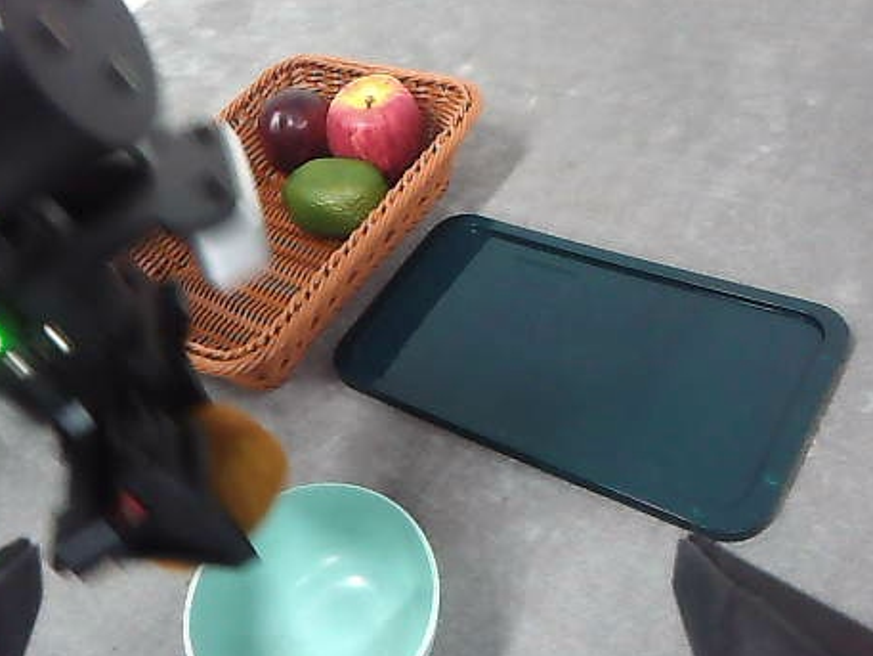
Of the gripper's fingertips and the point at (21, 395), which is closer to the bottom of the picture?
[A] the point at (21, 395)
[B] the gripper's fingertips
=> [B]
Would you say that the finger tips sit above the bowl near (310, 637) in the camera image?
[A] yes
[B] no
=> [A]
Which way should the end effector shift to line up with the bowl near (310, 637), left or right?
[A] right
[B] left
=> [B]
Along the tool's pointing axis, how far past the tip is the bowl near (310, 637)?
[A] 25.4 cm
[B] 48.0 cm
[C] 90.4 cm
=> [A]
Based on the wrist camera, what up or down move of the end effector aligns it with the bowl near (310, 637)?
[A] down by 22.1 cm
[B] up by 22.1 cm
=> [A]
